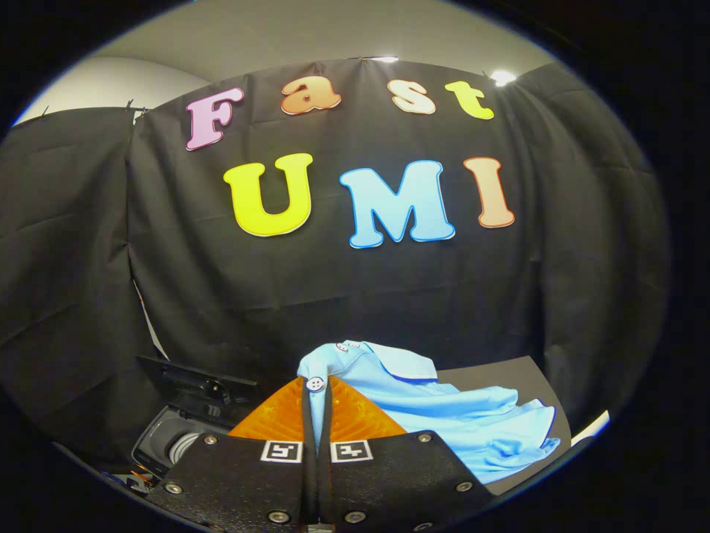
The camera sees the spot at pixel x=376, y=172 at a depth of 74.9 centimeters.
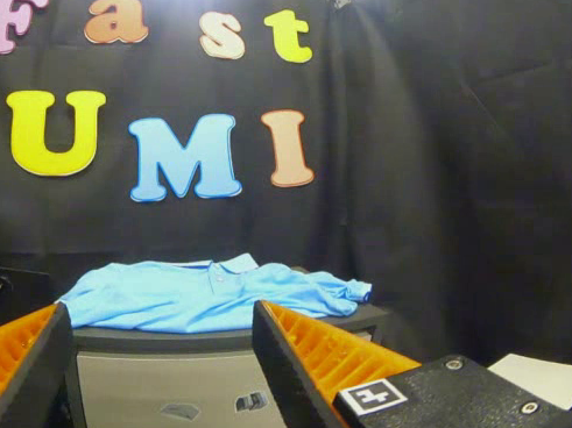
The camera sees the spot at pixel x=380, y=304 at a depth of 114.9 centimeters.
